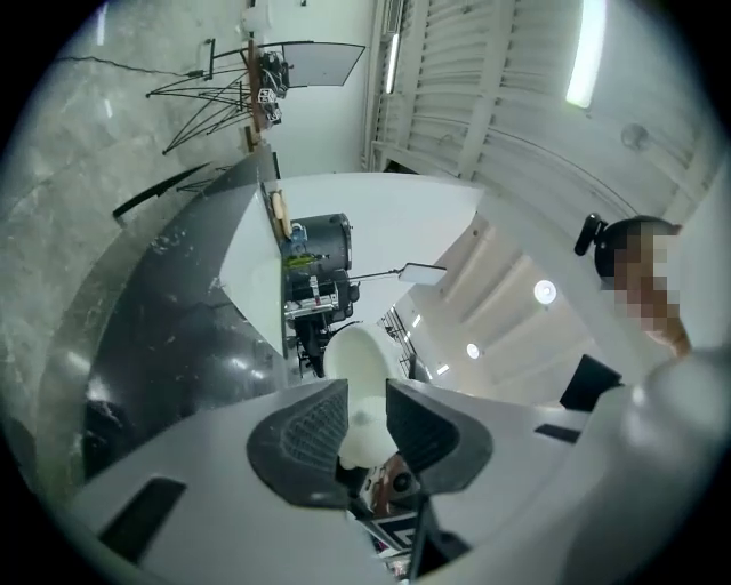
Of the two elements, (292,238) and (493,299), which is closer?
(292,238)

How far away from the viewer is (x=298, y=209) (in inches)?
48.13

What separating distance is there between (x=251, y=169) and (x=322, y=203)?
0.998m

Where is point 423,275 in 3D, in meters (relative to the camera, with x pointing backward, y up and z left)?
(-1.623, 0.178, -0.531)

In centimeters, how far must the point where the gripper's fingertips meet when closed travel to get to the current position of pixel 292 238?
84.0

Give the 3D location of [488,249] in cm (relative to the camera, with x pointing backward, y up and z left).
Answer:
(-530.3, 158.6, -424.7)

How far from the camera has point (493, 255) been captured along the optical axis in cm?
514.8

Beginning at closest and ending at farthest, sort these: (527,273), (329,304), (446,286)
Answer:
(329,304)
(527,273)
(446,286)

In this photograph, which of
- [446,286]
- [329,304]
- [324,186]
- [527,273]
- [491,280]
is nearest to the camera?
[329,304]

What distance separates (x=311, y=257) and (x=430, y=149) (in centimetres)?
298.7

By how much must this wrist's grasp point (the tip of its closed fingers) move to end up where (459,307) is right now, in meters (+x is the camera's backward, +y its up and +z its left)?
(-7.119, -0.562, -4.103)

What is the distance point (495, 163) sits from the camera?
55.56 inches

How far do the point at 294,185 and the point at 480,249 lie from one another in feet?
21.537

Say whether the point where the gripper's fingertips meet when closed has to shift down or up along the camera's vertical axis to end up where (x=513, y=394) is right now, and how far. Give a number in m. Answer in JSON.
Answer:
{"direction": "down", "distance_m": 3.531}

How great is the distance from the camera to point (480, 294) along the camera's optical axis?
6.040m

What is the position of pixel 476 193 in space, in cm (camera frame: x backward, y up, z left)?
(-152.2, 108.5, -116.6)

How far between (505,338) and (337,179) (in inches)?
270.46

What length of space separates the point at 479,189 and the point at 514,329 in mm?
5429

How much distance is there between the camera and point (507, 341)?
195.77 inches

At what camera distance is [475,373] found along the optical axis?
603.3cm

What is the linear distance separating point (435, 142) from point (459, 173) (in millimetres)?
980

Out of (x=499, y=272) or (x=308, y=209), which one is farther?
(x=499, y=272)

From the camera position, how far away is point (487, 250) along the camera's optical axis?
5.371 meters

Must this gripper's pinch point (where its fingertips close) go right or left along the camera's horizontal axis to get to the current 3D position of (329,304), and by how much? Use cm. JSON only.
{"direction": "left", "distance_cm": 15.2}

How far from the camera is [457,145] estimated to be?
176.5 centimetres

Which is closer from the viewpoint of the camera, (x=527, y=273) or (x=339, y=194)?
(x=339, y=194)

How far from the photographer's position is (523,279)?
13.865 feet
